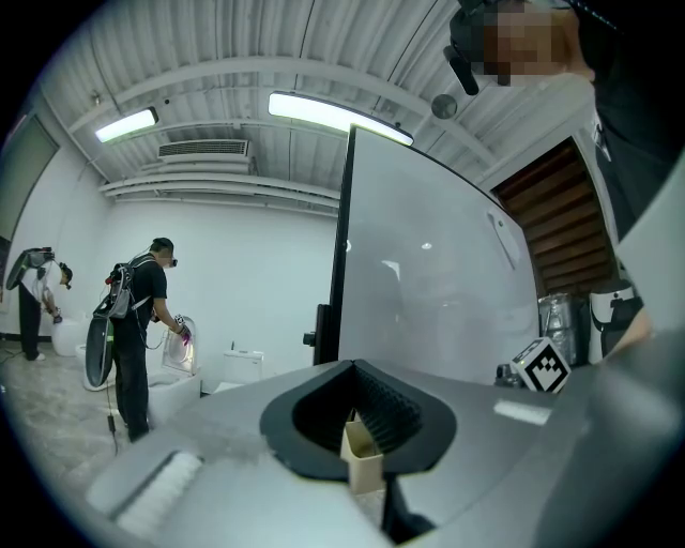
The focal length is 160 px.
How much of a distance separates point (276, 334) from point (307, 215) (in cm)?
172.1

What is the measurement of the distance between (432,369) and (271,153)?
2342 millimetres

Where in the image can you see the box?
(363, 458)

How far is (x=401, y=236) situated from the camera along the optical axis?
346 mm

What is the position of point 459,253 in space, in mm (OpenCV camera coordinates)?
(323, -68, 401)

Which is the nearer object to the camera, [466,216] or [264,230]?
[466,216]

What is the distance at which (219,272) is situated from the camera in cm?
175.7

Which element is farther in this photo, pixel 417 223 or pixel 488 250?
pixel 488 250

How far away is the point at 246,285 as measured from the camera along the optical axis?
1.850 metres

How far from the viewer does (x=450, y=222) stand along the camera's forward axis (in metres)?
0.418

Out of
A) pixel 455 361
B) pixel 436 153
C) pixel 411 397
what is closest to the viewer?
pixel 411 397

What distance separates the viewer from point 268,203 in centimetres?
202.8

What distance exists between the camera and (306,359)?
1888 mm

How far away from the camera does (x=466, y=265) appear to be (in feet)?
1.309

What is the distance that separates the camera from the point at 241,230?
1945 mm

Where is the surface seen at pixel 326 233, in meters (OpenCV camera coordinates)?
(-0.279, -0.643, 2.349)

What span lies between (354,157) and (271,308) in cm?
193.8

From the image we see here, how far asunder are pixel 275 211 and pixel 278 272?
3.034 feet
